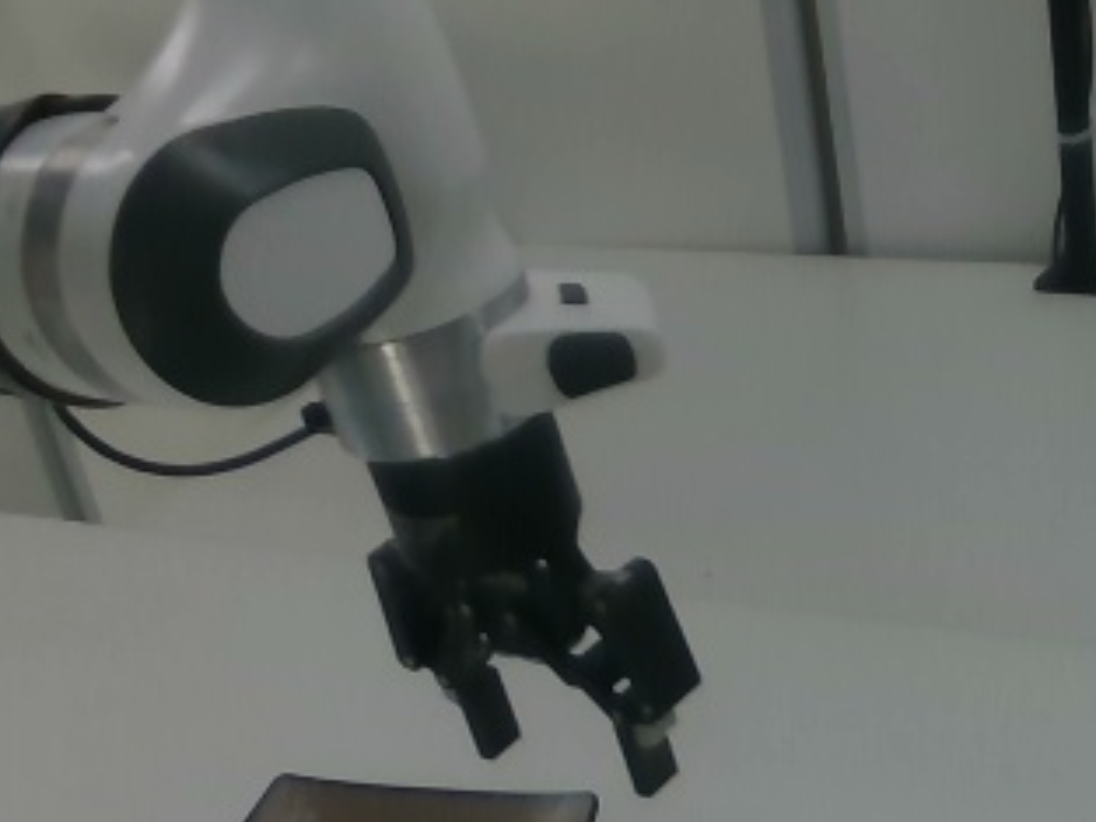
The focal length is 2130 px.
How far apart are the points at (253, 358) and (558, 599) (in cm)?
18.2
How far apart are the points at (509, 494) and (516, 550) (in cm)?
2.3
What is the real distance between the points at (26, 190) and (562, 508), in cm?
22.8
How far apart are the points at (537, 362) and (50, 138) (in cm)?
18.0
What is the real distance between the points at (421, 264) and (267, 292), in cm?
8.3
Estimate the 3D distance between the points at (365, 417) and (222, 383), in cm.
9.7
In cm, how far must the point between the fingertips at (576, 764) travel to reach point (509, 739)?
4.3
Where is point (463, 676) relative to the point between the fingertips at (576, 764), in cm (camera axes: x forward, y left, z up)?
0.1, 4.8, 3.7
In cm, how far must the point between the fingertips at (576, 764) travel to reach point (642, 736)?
6.2
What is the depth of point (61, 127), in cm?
70.6
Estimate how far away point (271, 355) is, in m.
0.68
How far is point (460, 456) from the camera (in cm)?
81.2
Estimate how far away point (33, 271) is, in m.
0.68
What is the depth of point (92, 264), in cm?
66.2
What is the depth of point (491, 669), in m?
0.92
